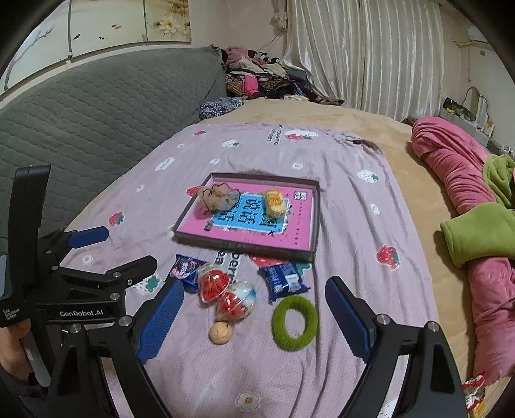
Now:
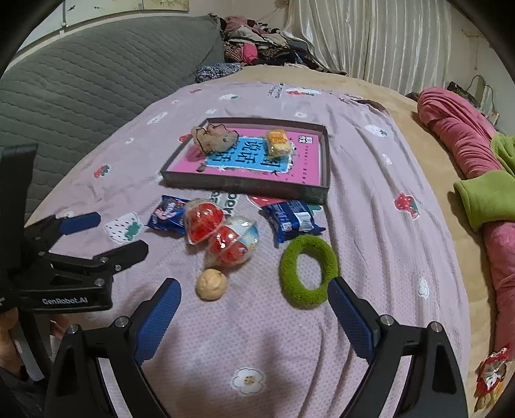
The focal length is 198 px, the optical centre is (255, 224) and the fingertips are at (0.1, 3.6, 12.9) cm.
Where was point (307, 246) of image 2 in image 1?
[294, 304]
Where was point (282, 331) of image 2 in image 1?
[273, 366]
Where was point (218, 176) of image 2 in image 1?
[222, 239]
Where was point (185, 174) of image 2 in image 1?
[195, 235]
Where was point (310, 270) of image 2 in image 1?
[295, 321]
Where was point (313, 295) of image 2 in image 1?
[298, 341]
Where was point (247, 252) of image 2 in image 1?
[247, 310]
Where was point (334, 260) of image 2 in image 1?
[315, 315]
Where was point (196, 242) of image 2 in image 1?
[208, 301]
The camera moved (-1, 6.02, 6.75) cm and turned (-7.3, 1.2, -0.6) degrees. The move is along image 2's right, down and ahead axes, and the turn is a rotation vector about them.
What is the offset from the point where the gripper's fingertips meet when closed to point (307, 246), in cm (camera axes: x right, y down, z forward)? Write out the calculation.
In image 1: (294, 304)
Lens distortion: too large to triangulate
Depth: about 23.1 cm
Right of the camera = (x - centre x) * depth / focal length = (307 - 255) * 23.1 / 198 = 6.1 cm
Down from the camera = (y - centre y) * depth / focal length = (246 - 224) * 23.1 / 198 = 2.6 cm
Offset = (right, down, depth) - fingertips = (6.1, 2.6, 23.1) - (0.1, 3.6, 12.9) = (6.0, -1.0, 10.2) cm
Would closing now pinch that exact spot? no
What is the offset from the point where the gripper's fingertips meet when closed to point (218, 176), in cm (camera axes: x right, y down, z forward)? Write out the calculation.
In image 1: (222, 239)
Lens distortion: too large to triangulate
Depth: about 31.5 cm
Right of the camera: about -6.2 cm
Down from the camera: about -8.0 cm
Offset = (right, down, depth) - fingertips = (-6.2, -8.0, 31.5) - (0.1, 3.6, 12.9) = (-6.3, -11.6, 18.6) cm
Would closing now pinch that exact spot? no
